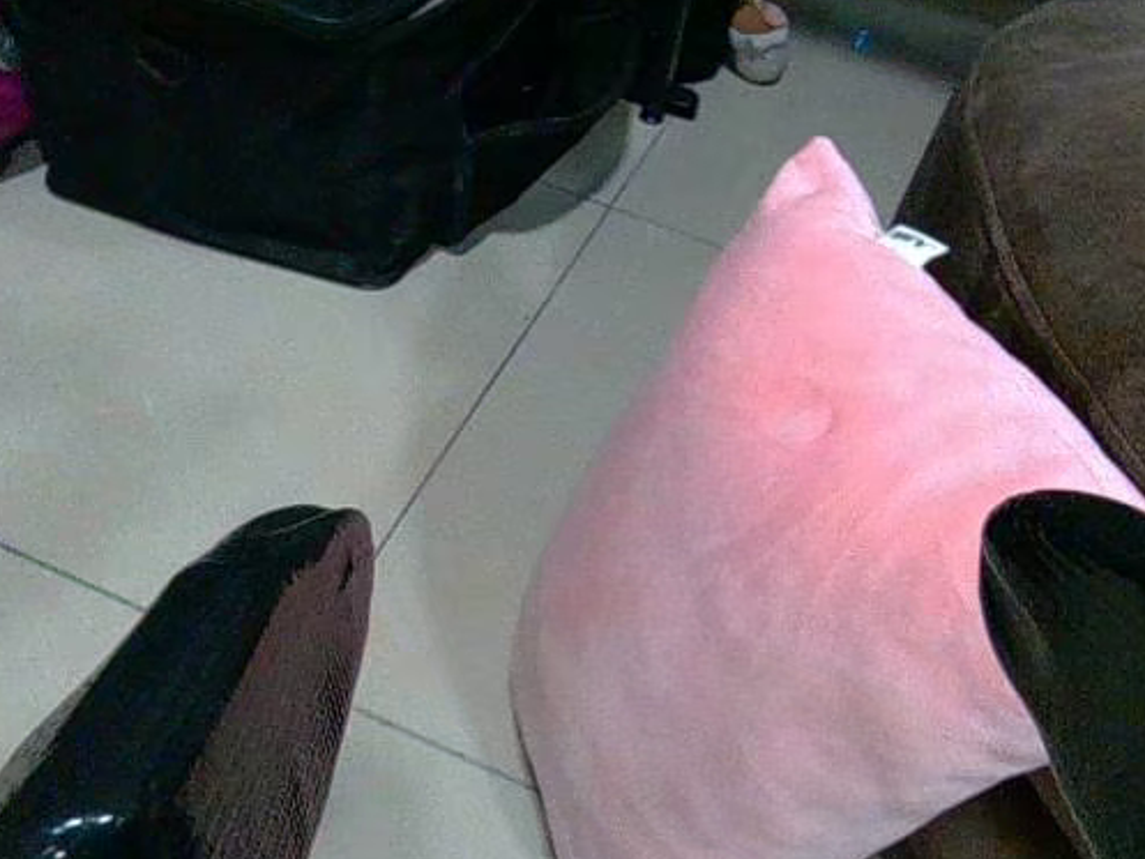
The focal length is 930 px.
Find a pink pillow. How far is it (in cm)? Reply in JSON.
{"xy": [761, 687], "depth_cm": 32.1}
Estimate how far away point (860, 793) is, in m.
0.303
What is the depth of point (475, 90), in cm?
80.1
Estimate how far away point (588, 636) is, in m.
0.407
